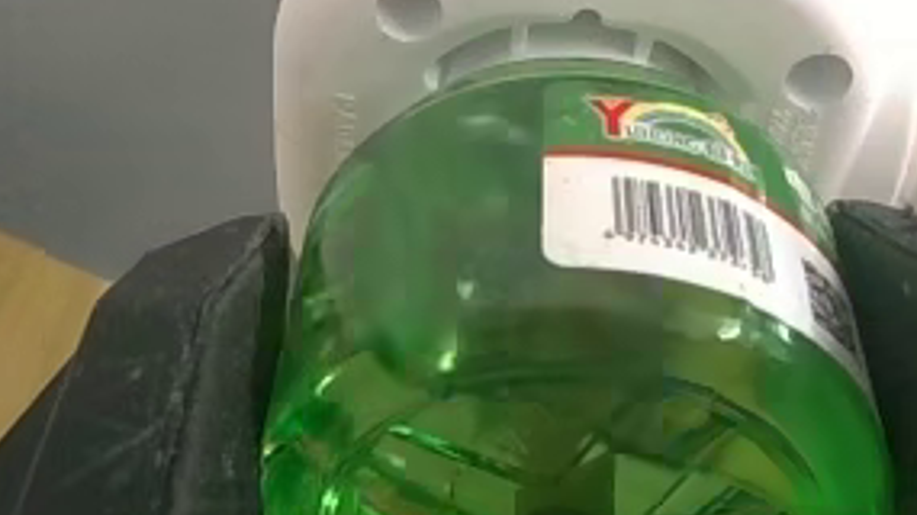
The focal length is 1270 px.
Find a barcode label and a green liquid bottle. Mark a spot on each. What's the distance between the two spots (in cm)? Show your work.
Barcode label: at (654, 210), depth ≈ 8.2 cm
Green liquid bottle: at (574, 452), depth ≈ 8.2 cm
Gap across the image ≈ 1.6 cm
Depth gap = 8.2 - 8.2 = 0.0 cm
Distance = sqrt(gap across the image^2 + depth gap^2) = sqrt(1.6^2 + 0.0^2) = 1.6 cm
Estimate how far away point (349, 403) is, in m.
0.082
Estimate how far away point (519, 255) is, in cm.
7.9
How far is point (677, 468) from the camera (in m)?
0.082
